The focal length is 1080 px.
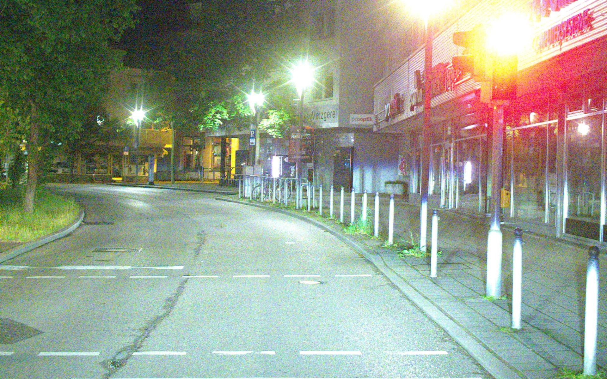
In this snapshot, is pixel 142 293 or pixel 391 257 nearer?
pixel 142 293

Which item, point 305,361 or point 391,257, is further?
point 391,257

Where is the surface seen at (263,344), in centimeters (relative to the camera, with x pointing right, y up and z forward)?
(-33, -137, 938)

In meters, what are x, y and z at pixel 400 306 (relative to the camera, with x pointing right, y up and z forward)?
(1.08, -1.32, 11.86)

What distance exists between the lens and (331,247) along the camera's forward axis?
65.9 feet

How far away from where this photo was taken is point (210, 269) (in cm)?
1611

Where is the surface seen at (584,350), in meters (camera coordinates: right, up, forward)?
(2.29, -1.33, 8.75)

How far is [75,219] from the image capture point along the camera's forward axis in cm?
2674

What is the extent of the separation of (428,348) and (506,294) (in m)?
2.92

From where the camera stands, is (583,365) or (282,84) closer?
(583,365)

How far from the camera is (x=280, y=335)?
32.1ft

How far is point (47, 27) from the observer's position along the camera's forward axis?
65.3 feet

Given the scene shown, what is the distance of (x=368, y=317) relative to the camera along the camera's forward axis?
11.0 m

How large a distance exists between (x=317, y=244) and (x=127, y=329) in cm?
1082

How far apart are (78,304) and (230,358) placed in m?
3.74

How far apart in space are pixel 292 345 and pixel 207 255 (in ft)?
30.4

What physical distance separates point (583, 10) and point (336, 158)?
41.1 meters

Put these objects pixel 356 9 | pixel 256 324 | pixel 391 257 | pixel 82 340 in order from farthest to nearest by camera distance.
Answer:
pixel 356 9 → pixel 391 257 → pixel 256 324 → pixel 82 340

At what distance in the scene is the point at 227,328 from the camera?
10.2m

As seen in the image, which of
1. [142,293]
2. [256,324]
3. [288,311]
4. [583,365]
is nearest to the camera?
[583,365]

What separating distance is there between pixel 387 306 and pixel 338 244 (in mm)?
8918

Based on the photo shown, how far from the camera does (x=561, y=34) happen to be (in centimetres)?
1705

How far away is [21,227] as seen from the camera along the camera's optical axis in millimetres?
22416
